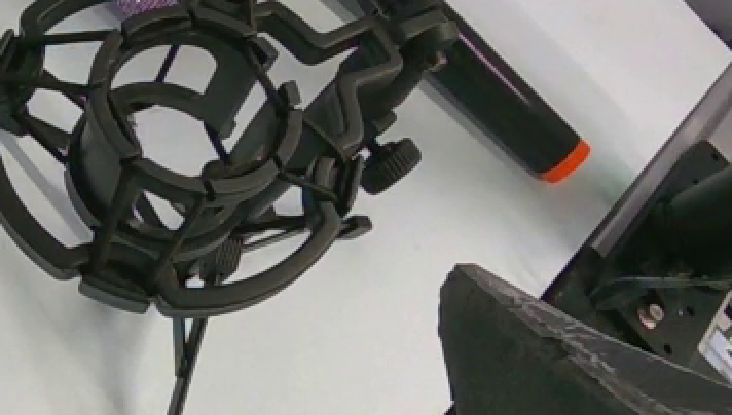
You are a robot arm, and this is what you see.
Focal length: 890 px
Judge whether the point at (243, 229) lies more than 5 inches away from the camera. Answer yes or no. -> yes
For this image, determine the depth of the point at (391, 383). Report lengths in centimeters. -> That's 44 centimeters.
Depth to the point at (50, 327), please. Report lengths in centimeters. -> I'd say 35 centimeters.
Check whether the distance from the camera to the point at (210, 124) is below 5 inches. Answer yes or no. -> no
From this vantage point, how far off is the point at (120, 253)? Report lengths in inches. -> I'd say 8 inches.
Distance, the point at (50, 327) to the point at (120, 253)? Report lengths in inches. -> Roughly 7 inches.
